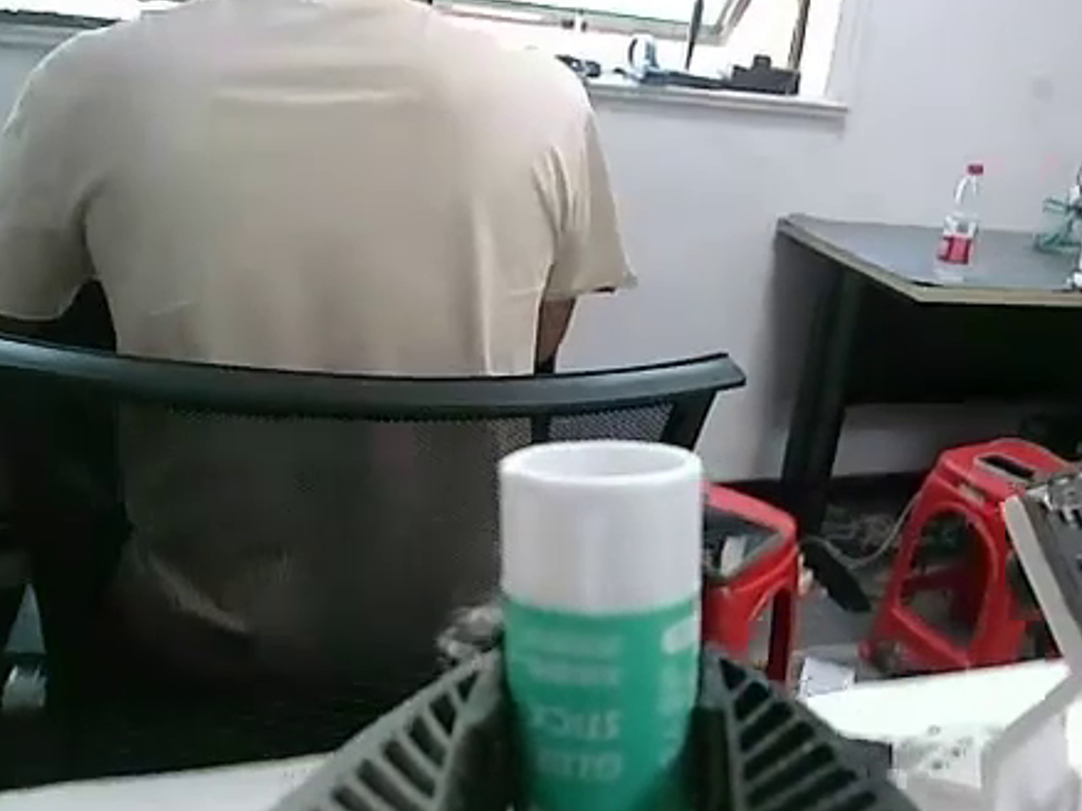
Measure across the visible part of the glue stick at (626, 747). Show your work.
Physical size ≈ 1.6 cm
Opposite edges: (524, 747), (685, 747)
Size in the image = 685 − 524 = 161 px
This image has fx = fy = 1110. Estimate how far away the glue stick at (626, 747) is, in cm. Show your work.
Distance = focal length × physical size / size in the image = 1110 × 1.6 / 161 = 11.0 cm
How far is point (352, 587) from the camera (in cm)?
83.6
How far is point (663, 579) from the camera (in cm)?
10.8
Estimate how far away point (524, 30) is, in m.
2.160
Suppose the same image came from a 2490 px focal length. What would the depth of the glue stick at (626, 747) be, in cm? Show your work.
Distance = focal length × physical size / size in the image = 2490 × 1.6 / 161 = 24.7 cm
